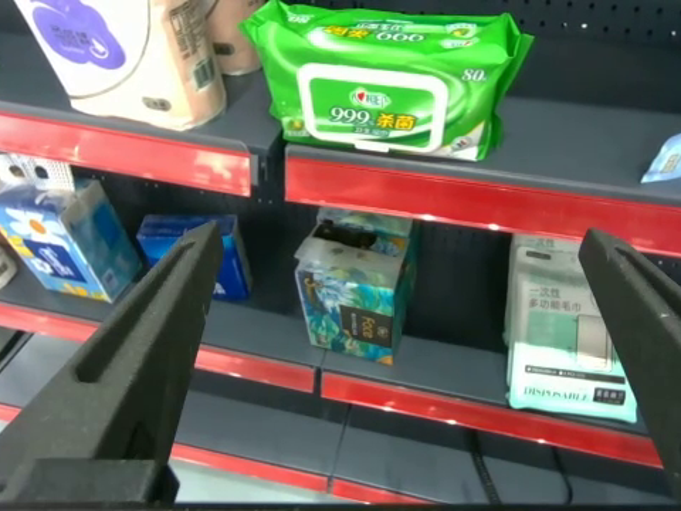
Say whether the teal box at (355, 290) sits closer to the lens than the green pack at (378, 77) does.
Nope
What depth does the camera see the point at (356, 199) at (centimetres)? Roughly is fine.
About 41cm
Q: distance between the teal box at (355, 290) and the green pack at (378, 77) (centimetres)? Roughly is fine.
About 30cm
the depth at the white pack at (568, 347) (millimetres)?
About 633mm
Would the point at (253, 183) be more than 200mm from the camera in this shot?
Yep
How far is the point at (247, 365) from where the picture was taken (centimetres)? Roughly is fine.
About 71cm
